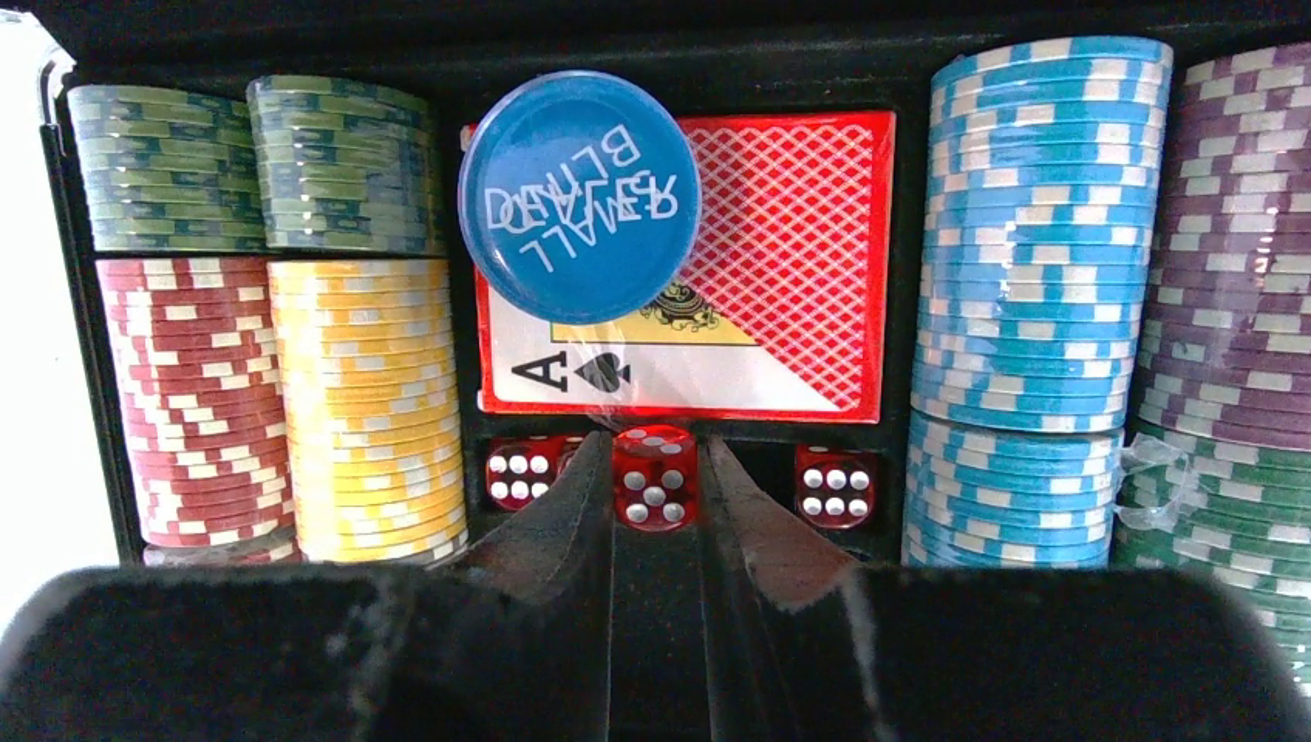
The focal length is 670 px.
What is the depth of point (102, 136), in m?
0.140
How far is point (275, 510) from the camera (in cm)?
16.3
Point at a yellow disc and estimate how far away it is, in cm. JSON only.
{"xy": [297, 269], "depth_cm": 13.7}
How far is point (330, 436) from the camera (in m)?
0.144
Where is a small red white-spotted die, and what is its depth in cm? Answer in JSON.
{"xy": [653, 462], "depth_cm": 13.7}
